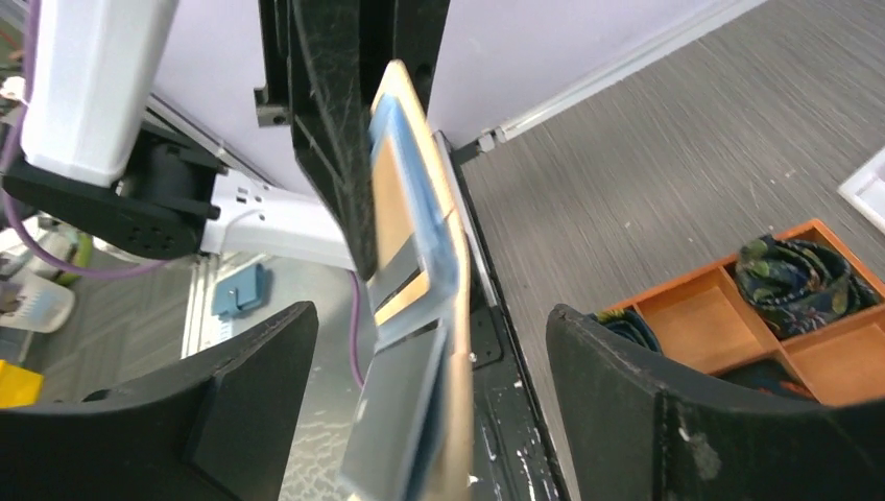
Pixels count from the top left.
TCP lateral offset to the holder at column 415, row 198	left by 3 mm
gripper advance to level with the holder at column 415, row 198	21 mm
